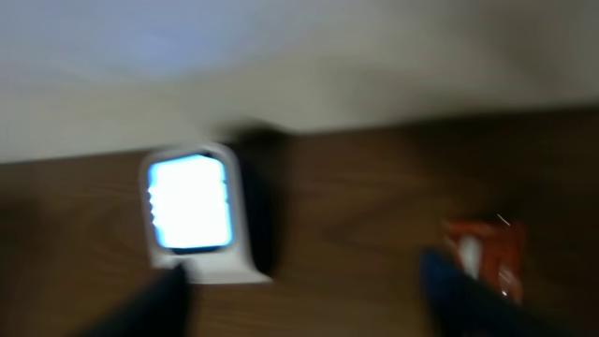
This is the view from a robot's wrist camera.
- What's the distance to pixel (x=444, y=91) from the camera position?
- ~220 mm
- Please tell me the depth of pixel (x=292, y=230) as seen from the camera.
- ~286 mm
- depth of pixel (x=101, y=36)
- ~196 mm
